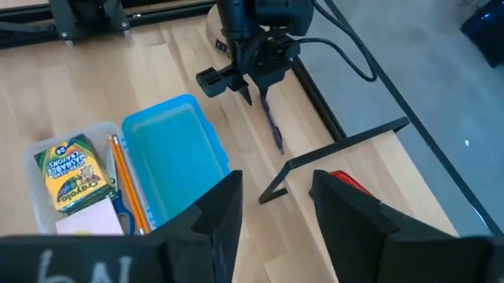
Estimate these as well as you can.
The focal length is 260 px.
Query: The crayon box at [75, 173]: nearer than 20 centimeters to the end effector's fingertips?
Options: Yes | No
Result: No
